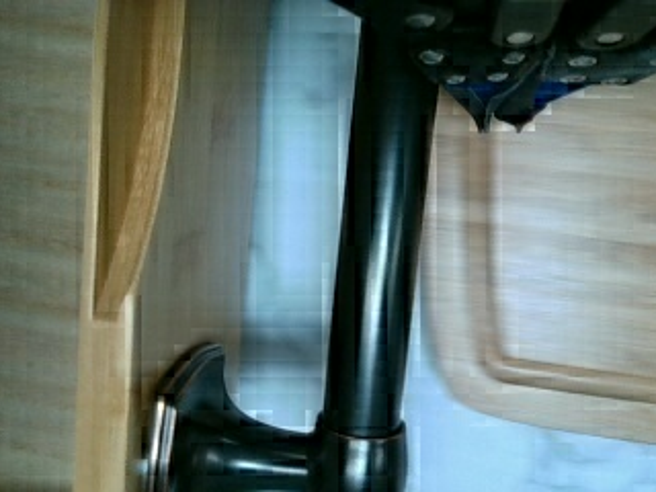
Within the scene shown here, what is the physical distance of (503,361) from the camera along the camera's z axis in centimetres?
22.6

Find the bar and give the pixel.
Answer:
(374, 267)

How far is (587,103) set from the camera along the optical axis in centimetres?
21.1

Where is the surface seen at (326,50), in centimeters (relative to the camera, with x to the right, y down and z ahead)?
(0.0, -7.1, 23.0)

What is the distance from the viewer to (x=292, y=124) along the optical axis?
0.24 meters

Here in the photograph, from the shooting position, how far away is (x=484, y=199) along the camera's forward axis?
218mm

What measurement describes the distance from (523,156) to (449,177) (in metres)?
0.03

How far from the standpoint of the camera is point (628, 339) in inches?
8.62

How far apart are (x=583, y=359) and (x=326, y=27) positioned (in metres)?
0.15

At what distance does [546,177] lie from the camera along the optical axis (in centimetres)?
21.5

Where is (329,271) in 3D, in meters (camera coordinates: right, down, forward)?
(0.000, 0.010, 0.241)

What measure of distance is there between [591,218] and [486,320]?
51 mm

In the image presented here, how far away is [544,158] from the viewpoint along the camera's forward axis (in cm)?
21.4

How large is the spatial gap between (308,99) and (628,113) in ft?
0.37

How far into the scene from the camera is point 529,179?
0.707ft
